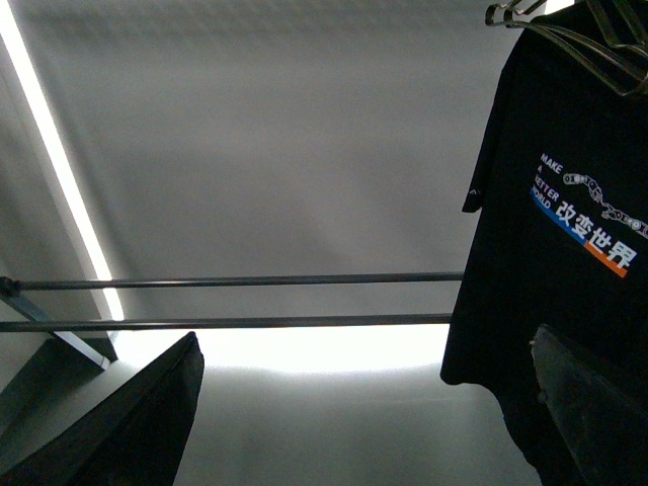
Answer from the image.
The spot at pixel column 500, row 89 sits 0.635 m from the camera.
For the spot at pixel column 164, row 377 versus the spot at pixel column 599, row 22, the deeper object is the spot at pixel column 599, row 22.
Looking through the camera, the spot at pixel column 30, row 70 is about 1.236 m away.
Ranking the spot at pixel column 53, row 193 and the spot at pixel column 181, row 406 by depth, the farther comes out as the spot at pixel column 53, row 193.
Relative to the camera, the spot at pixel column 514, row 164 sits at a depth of 0.657 m.
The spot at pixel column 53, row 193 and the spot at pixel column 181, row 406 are 1.620 m apart.
